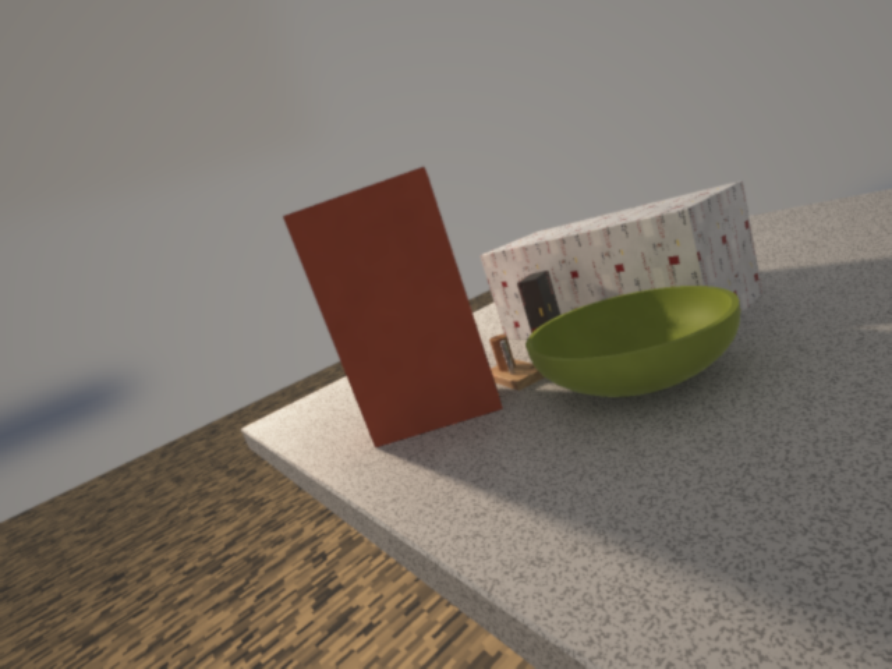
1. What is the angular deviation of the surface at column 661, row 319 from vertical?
39°
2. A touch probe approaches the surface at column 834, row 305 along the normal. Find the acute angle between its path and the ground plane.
90°
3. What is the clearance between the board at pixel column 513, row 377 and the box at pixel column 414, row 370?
0.7 centimeters
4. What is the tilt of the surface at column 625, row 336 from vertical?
51°
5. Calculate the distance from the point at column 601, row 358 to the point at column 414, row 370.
15.5 centimeters
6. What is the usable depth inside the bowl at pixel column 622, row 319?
4.4 centimeters
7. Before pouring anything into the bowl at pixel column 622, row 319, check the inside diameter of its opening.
14.6 centimeters
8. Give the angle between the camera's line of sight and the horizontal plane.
13°
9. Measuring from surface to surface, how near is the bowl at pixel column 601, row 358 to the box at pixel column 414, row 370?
3.3 centimeters
